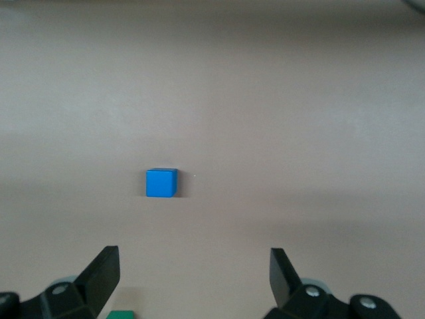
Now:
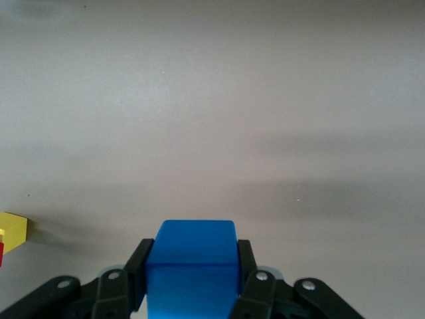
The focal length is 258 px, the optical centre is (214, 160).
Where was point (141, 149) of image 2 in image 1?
[71, 128]
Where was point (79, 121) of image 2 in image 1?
[21, 103]
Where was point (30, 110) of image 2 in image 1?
out of view
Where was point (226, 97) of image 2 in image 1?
[140, 91]
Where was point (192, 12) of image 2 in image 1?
[118, 27]
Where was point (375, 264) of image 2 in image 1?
[255, 233]
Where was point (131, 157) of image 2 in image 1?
[62, 135]
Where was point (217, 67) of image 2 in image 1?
[134, 68]
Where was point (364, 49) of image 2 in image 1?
[241, 63]
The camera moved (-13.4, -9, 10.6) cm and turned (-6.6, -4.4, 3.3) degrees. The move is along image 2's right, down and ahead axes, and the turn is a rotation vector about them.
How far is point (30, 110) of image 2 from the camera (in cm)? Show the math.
Match in image 1: out of view, so can't triangulate
Depth by eye ≈ 42.7 cm
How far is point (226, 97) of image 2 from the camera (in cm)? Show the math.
Match in image 1: (140, 91)
Lens distortion: small
Without the rotation = (140, 91) rotated by (6.6, 4.4, -3.3) degrees = (154, 64)
Parallax in x = 154 - 226 = -72 px
Pixels from centre = 154 - 214 = -60 px
Depth = (focal length × move right - pixels from centre × move ahead) / parallax = (258 × (-13.4) - (-60) × 10.6) / (-72) = (-3457.2 - (-636)) / (-72) = -2821.2 / (-72) = 39.2 cm
